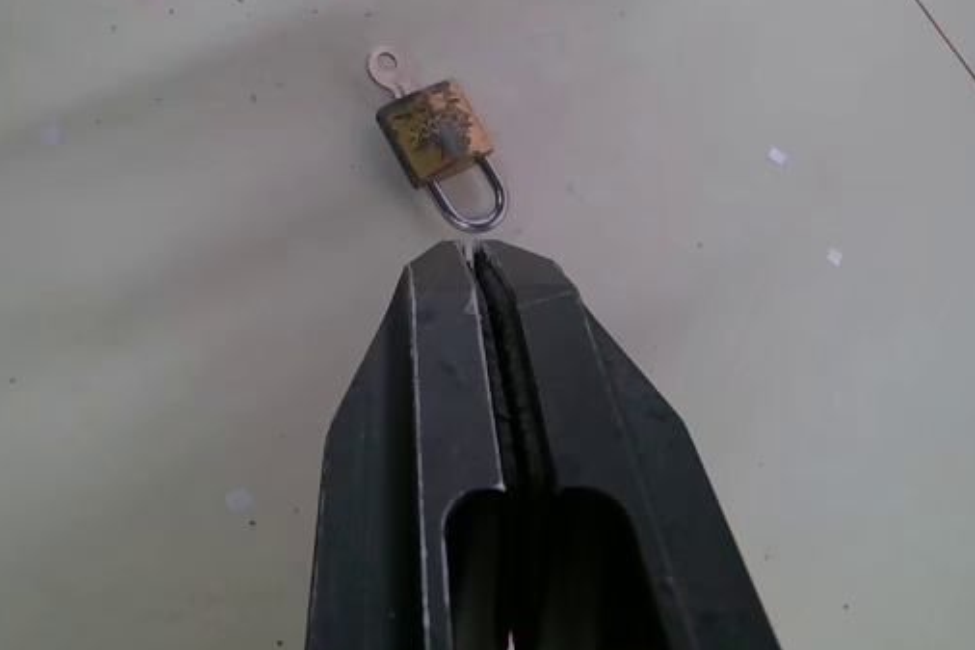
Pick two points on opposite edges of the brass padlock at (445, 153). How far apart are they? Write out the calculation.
Physical span ≈ 5.8 cm
Opposite edges: (385, 48), (489, 229)
Span in the image = √((489 − 385)² + (229 − 48)²) = 209 px
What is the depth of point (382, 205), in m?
0.189
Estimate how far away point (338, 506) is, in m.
0.060
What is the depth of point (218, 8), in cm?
20.1
